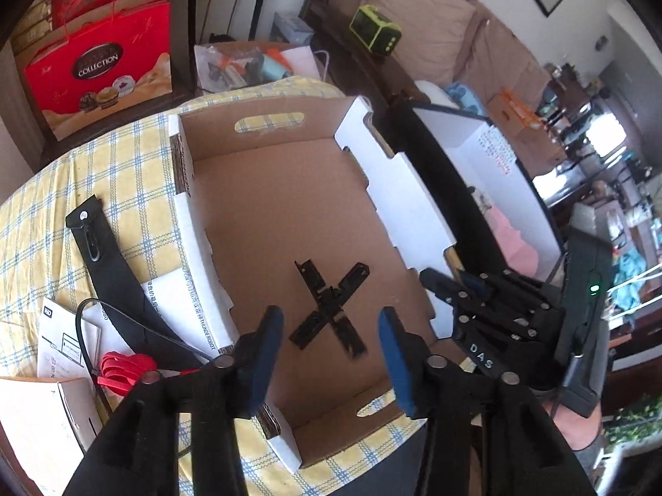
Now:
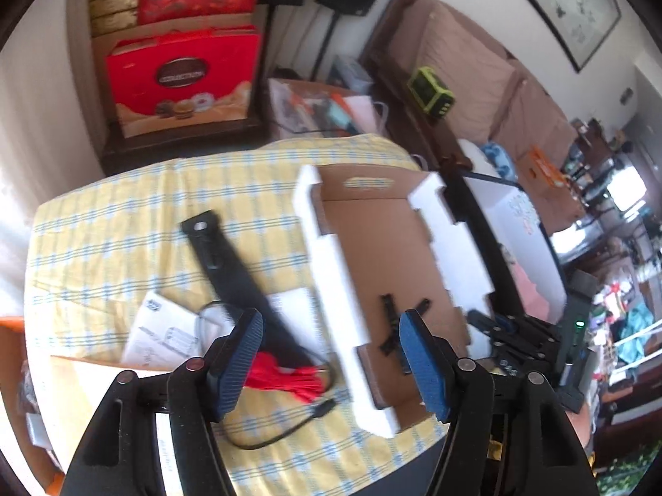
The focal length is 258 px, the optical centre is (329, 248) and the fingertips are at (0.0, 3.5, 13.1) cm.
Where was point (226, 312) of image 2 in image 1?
[103, 310]
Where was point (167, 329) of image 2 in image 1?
[62, 335]
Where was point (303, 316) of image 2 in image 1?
[185, 304]
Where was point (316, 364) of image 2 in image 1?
[201, 363]
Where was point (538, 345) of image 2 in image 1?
[527, 314]
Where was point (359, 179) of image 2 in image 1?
[253, 119]
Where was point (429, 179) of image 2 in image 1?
[354, 105]
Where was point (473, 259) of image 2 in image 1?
[424, 203]
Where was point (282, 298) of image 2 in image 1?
[160, 283]
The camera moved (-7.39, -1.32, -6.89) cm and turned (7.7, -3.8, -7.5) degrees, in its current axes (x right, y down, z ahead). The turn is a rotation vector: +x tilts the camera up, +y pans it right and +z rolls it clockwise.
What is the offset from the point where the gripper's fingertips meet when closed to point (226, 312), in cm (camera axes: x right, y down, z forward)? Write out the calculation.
Same point in image 1: (103, 310)
Lens distortion: too large to triangulate
Estimated depth ≈ 20.6 cm
Right of the camera ≈ -8.9 cm
Down from the camera ≈ 5.6 cm
From the fingertips = (right, down, depth) − fingertips = (-8.9, 5.6, 20.6) − (0.0, 3.5, 13.1) = (-8.9, 2.1, 7.5) cm
If I closed now, would that point be between the fingertips? no
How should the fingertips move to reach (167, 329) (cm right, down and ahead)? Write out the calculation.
Same point in image 1: (62, 335)
Lens distortion: too large to triangulate
Estimated depth ≈ 18.1 cm
Right of the camera ≈ -13.9 cm
Down from the camera ≈ 6.9 cm
From the fingertips = (right, down, depth) − fingertips = (-13.9, 6.9, 18.1) − (0.0, 3.5, 13.1) = (-13.9, 3.4, 5.0) cm
If I closed now, would that point be between the fingertips? no
